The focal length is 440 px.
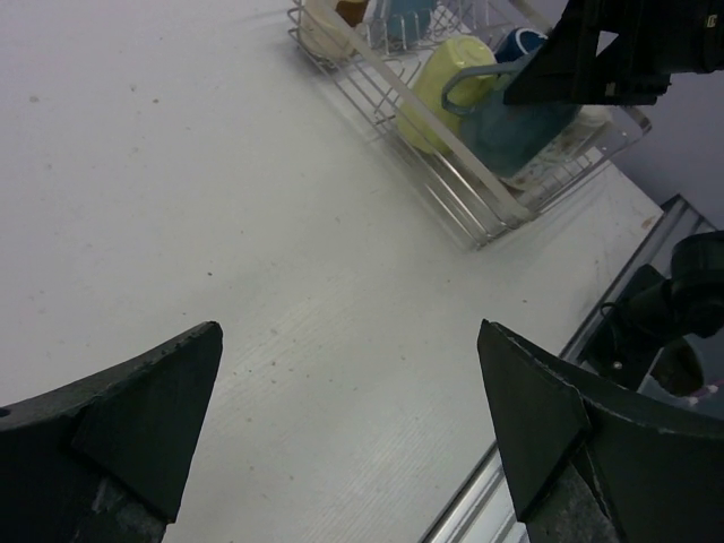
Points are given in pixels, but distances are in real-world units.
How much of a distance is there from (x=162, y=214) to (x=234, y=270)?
87 millimetres

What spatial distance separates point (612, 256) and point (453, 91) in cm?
32.6

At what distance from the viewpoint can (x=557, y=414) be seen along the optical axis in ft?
0.310

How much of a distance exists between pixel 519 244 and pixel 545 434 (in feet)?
1.557

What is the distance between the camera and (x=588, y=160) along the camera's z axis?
2.168 ft

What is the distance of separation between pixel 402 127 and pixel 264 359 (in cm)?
31.4

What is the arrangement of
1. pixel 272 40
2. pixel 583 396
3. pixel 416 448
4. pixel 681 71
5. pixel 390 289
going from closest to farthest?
pixel 583 396 → pixel 681 71 → pixel 416 448 → pixel 390 289 → pixel 272 40

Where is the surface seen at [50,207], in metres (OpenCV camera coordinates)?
(-0.278, -0.059, 0.380)

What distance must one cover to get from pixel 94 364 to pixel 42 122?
0.811ft

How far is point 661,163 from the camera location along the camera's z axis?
2.246 feet

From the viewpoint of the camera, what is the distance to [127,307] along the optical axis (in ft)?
1.194

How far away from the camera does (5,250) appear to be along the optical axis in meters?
0.353

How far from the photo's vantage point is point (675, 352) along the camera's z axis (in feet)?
1.761

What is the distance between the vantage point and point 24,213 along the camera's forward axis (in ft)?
1.216

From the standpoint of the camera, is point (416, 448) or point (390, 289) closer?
point (416, 448)

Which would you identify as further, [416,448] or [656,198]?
[656,198]

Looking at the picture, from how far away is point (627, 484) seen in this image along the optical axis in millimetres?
73

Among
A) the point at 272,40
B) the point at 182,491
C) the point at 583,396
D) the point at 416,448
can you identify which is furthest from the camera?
the point at 272,40

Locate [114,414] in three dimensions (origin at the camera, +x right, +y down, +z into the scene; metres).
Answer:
(-0.052, 0.029, 0.090)

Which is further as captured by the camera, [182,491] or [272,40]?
[272,40]

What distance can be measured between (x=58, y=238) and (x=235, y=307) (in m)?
0.159

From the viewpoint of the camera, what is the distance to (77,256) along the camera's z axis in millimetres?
369

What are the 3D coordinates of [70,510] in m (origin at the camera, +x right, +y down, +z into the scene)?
(-0.054, 0.043, 0.079)
